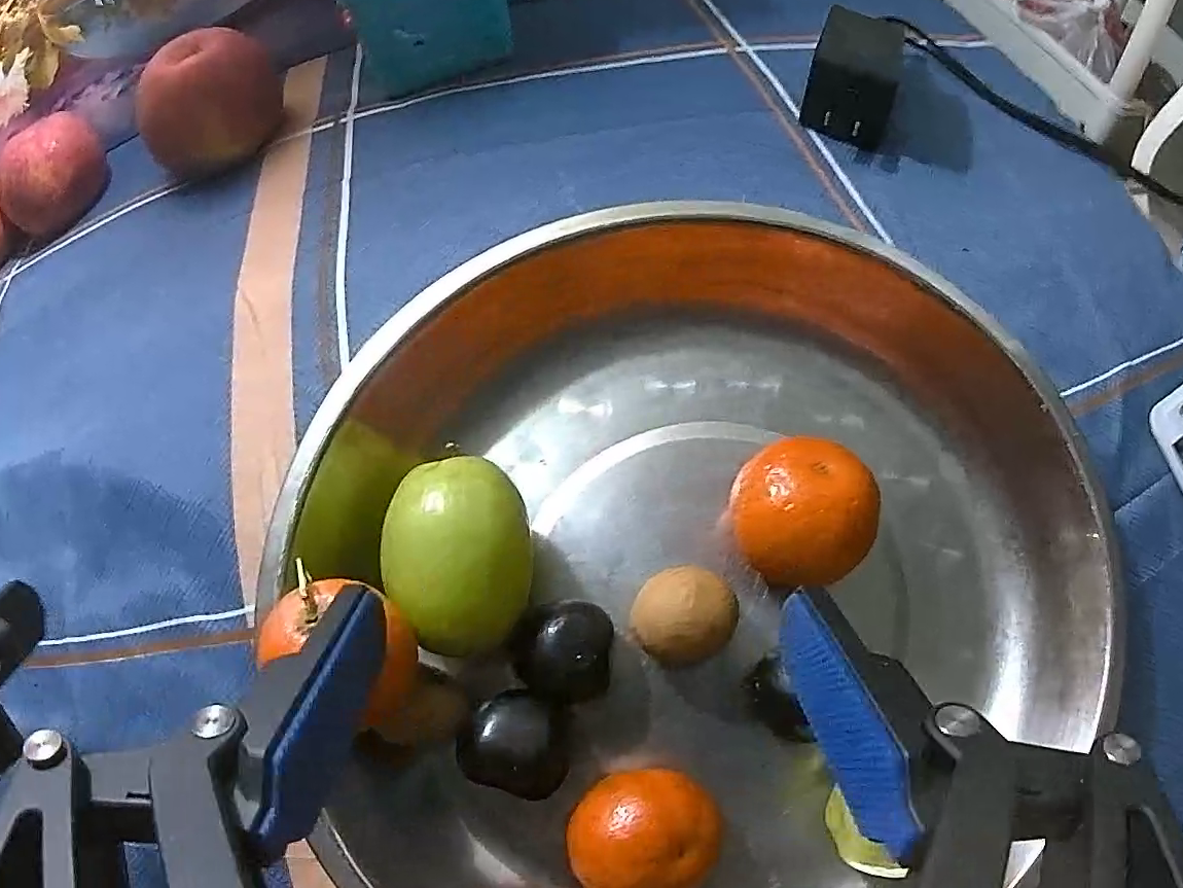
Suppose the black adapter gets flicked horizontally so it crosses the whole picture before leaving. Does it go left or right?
Left.

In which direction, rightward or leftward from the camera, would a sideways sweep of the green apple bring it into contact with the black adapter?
Rightward.

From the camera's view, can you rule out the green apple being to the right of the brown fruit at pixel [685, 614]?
Yes.

